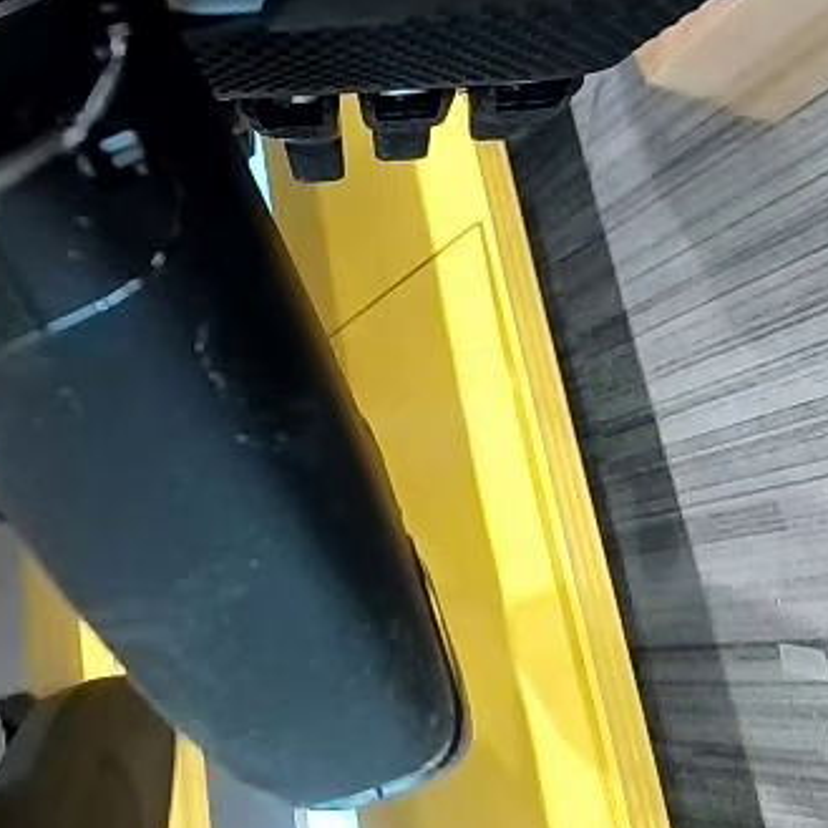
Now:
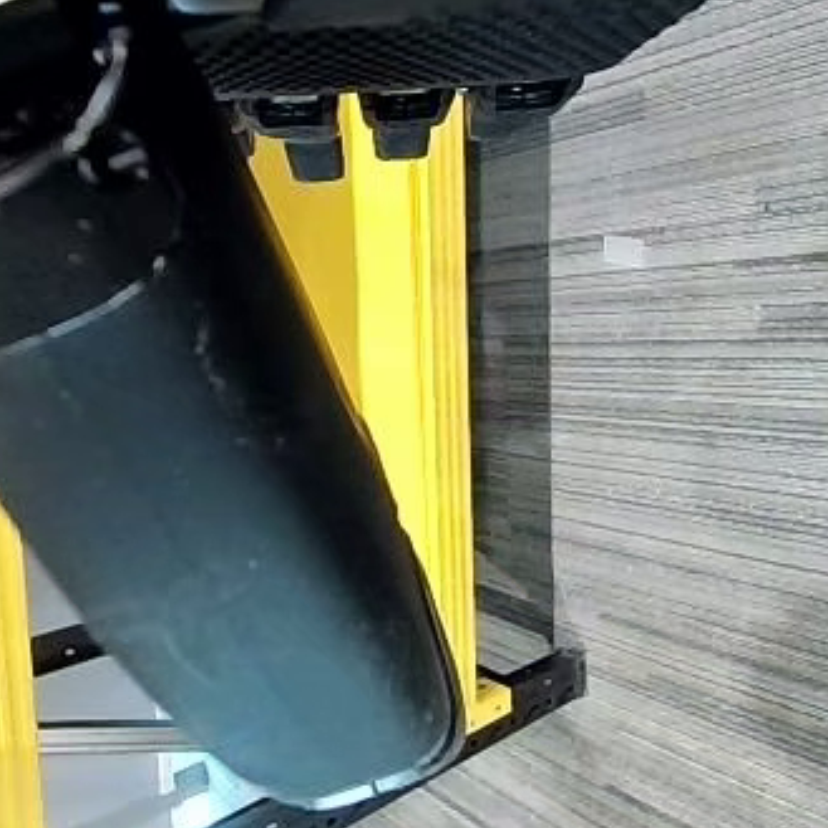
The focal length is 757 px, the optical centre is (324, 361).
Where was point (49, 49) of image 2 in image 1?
on the gripper
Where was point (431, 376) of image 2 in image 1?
out of view
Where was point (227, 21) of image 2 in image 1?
on the gripper
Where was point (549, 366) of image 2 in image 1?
[757, 801]
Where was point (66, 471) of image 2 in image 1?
on the gripper
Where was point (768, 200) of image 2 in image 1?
out of view
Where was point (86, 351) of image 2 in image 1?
on the gripper
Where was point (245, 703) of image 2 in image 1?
on the gripper
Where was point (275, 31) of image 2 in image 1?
on the gripper
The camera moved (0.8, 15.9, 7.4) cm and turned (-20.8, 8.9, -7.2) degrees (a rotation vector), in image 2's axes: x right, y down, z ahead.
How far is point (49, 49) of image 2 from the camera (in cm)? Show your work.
Same point in image 1: it moves with the camera, so can't triangulate
Estimated depth: about 5.3 cm
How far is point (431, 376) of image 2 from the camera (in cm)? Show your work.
Same point in image 1: out of view, so can't triangulate
Estimated depth: about 65.9 cm
